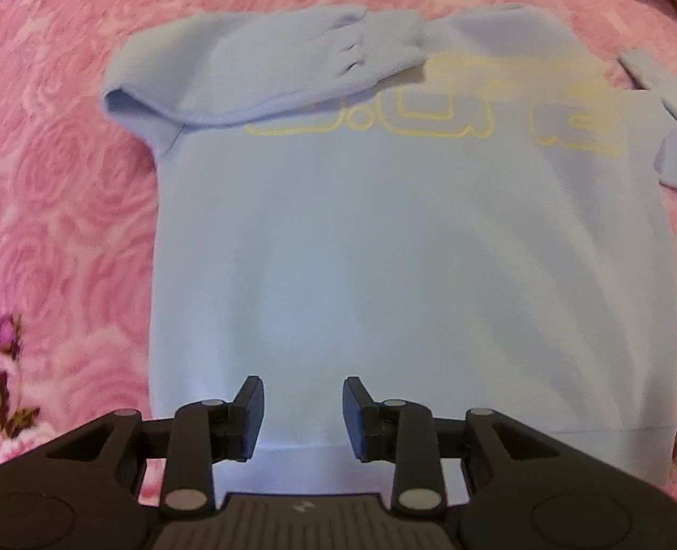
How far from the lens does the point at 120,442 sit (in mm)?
73

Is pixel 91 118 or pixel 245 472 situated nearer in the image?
pixel 245 472

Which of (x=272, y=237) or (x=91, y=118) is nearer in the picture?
(x=272, y=237)

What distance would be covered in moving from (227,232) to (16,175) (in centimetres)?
26.5

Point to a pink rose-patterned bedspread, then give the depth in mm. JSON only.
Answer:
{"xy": [22, 204], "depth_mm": 301}

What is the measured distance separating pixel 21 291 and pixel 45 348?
0.06m

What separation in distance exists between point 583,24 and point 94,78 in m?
0.62

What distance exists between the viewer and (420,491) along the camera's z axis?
6.4 cm

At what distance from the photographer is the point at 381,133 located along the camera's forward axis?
319mm

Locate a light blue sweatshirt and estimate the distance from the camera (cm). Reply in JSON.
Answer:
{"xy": [408, 268], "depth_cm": 28.4}

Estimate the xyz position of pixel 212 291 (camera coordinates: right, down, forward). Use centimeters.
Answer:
(-8.9, 1.1, 27.5)

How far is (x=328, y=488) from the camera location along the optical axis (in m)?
0.24

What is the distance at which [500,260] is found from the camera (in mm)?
288

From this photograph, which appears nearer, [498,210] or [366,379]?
[366,379]

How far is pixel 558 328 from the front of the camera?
0.28 meters

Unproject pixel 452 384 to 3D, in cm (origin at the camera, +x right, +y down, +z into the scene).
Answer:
(7.9, 7.4, 26.0)

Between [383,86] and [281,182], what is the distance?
13.2 cm

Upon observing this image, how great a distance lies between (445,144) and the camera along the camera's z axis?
31.7 cm

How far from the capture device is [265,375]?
0.26 meters
